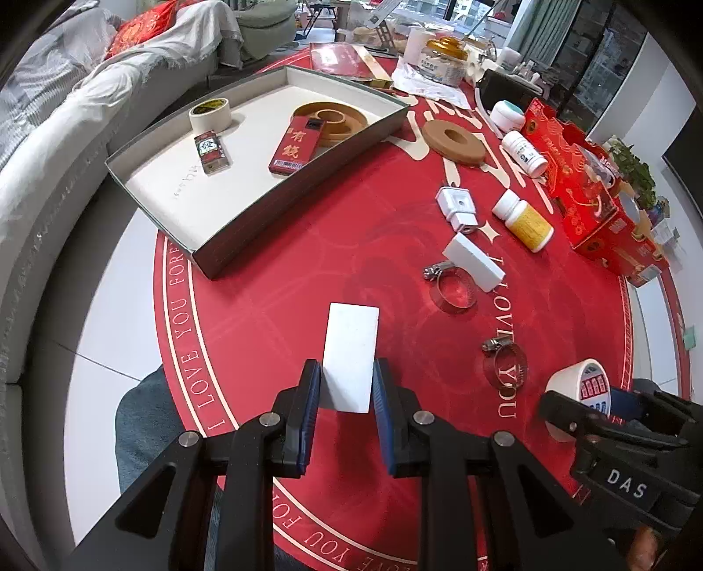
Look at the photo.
closer one (the surface at x=448, y=308, the surface at x=386, y=87) - the surface at x=448, y=308
d(the surface at x=448, y=308, the surface at x=351, y=74) - 371 millimetres
distance the surface at x=437, y=178 to the surface at x=386, y=87 - 215 millimetres
the surface at x=485, y=139 depth - 311 millimetres
